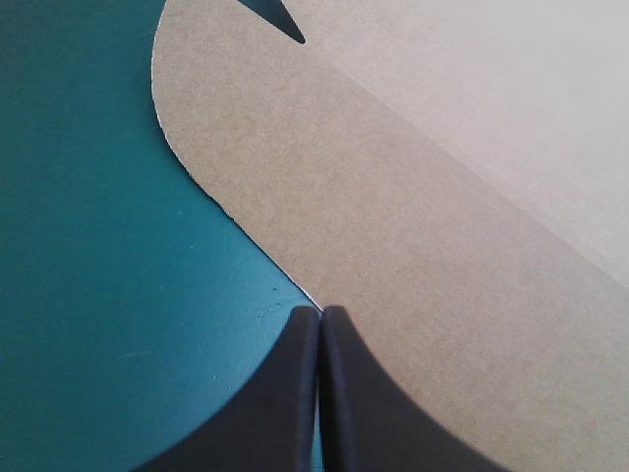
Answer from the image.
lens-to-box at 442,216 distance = 0.256 m.
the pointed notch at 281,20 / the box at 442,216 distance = 0.169 m.
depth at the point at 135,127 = 0.290 m.
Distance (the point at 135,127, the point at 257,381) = 0.241 m.
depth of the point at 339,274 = 0.245 m.
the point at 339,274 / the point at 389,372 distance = 0.052 m.
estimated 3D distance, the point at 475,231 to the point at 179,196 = 0.160 m.
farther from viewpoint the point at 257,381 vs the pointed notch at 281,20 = The pointed notch at 281,20.
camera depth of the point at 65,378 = 0.229 m.
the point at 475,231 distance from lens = 0.252 m.
